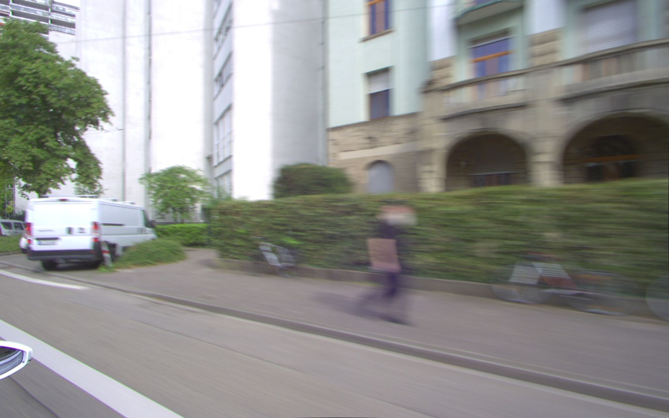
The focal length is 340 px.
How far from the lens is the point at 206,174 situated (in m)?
25.3

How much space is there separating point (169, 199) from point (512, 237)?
1858 centimetres

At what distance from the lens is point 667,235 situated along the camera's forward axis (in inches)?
189

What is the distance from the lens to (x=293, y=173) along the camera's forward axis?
33.3ft

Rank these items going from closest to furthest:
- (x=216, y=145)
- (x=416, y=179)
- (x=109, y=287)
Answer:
1. (x=109, y=287)
2. (x=416, y=179)
3. (x=216, y=145)

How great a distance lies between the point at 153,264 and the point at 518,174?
1232 centimetres

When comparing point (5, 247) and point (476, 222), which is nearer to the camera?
point (476, 222)

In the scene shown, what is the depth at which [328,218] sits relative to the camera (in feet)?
26.8

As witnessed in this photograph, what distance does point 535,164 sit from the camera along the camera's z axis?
358 inches

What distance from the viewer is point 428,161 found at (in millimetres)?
10732

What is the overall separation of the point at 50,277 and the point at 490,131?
1315 cm

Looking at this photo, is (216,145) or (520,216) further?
(216,145)

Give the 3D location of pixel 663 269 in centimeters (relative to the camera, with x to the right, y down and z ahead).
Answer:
(467, 74, 486)

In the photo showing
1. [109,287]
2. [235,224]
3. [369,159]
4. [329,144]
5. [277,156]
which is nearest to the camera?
[109,287]

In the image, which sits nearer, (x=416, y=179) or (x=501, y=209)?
(x=501, y=209)

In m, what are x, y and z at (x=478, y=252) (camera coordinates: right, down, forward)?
(2.62, 0.64, 6.21)

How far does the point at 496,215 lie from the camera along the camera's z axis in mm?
6073

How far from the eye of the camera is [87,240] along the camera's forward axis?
10.7 metres

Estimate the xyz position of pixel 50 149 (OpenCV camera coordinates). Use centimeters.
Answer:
(-1549, -342, 1864)

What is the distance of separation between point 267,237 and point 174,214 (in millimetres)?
17759

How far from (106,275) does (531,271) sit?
10.4 m

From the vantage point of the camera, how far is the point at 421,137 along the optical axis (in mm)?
10854

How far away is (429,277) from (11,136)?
21000 mm
